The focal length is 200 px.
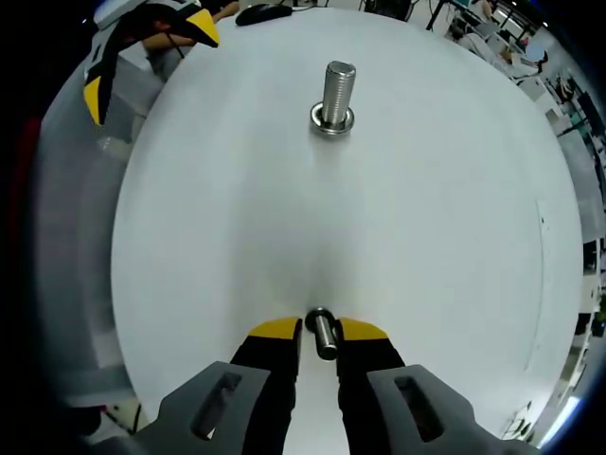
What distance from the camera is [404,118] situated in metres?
0.163

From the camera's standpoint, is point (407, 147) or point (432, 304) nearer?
point (432, 304)

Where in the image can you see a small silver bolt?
[324,334]

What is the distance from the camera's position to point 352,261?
0.140m

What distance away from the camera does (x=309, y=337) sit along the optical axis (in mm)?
131

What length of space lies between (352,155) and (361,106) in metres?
0.062

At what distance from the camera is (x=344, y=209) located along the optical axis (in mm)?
146

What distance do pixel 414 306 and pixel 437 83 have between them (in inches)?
11.25

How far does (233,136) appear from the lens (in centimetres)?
15.6

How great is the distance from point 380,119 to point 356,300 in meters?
0.161

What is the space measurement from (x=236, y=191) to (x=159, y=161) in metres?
0.103

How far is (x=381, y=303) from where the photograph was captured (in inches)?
5.34

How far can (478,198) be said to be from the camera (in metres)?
0.151

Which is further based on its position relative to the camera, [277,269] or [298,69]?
[298,69]

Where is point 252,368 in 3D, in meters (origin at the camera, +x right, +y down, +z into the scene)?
(-0.020, 0.048, 0.057)

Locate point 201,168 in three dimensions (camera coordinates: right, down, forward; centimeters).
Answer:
(-9.5, -5.6, 15.1)

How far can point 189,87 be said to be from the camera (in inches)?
6.76
